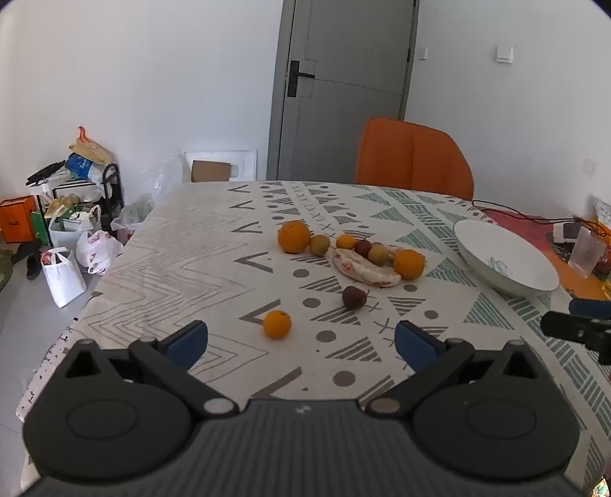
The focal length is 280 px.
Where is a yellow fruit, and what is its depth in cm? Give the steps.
Location: (277, 323)
Endpoints: (270, 337), (283, 311)
Span in pixels = sqrt((283 - 270)^2 + (337 - 311)^2) = 29 px
True span ≈ 2.5 cm
Distance from the camera = focal length * true span / span in pixels = 280 * 2.5 / 29 = 24.1 cm
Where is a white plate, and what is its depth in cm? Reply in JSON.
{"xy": [510, 263], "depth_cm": 39.3}
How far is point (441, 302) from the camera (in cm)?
30.3
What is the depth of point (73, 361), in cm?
6.2
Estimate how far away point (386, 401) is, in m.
0.060
